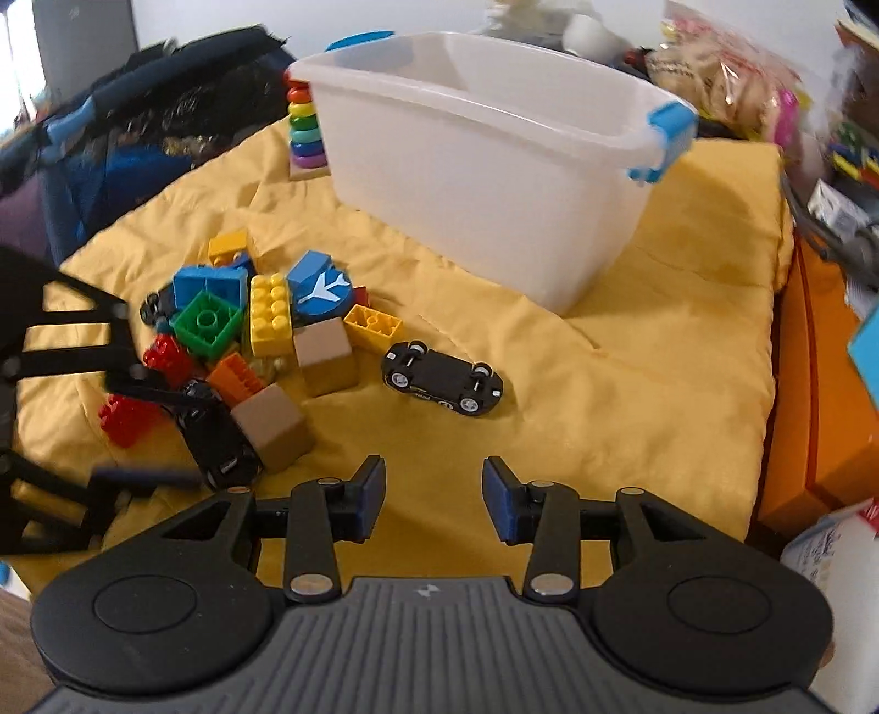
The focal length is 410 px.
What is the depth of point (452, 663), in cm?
4.0
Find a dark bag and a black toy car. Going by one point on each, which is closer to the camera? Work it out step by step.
Dark bag: at (138, 137), depth ≈ 79.4 cm
Black toy car: at (443, 379), depth ≈ 21.0 cm
Comparison: 21.0 < 79.4
Closer to the camera: black toy car
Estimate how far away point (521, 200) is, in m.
0.20
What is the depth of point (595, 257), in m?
0.23
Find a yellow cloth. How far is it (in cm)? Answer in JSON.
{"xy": [632, 384], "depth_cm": 21.9}
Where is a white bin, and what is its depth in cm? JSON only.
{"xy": [484, 165], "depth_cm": 20.1}
